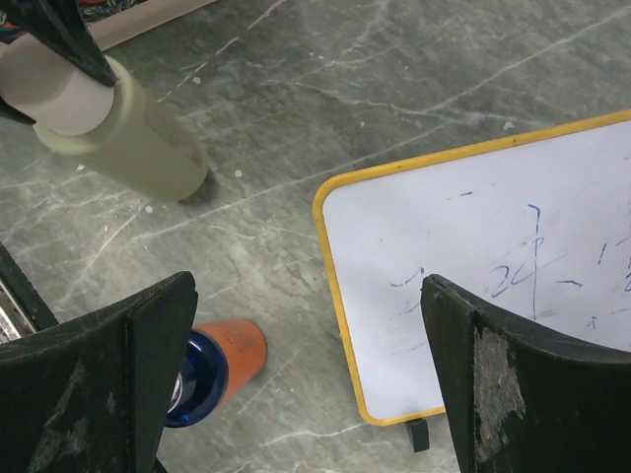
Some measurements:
(1) Measure pixel x=60, y=221 to pixel x=421, y=46, straight line. In inches, please. Reply in plain English.
Solution: Just about 15.9 inches.
(2) What's the depth of pixel x=610, y=99 in this frame in inches? Reply in plain English.
Solution: Approximately 14.7 inches.
(3) How long would a straight line from pixel x=125, y=46 to pixel x=88, y=284 be in inches? Reply in plain English.
Solution: About 9.9 inches, straight-line.
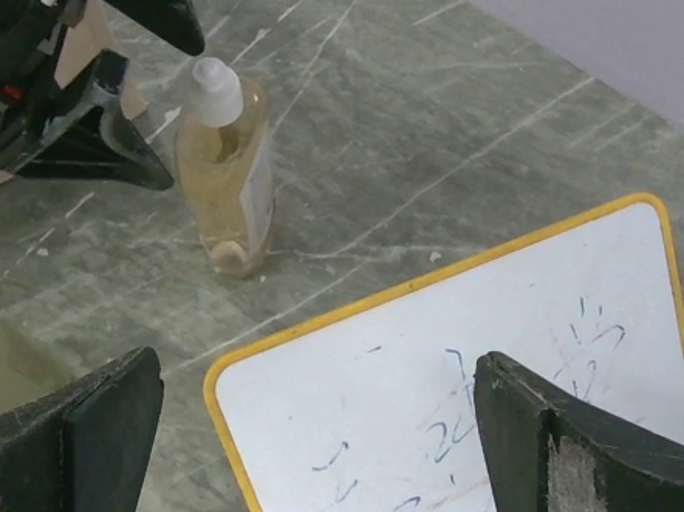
(4) Measure pixel x=596, y=429 to pixel x=191, y=441, straight line. In inches, please. Reply in plain English.
Solution: Just about 15.1 inches.
(5) What's the depth of pixel x=500, y=226 in this frame in inches? Reply in plain English.
Solution: Approximately 20.3 inches.
(6) How long would a straight line from pixel x=201, y=73 to pixel x=523, y=421 be in inches? Reply in plain English.
Solution: About 10.8 inches, straight-line.
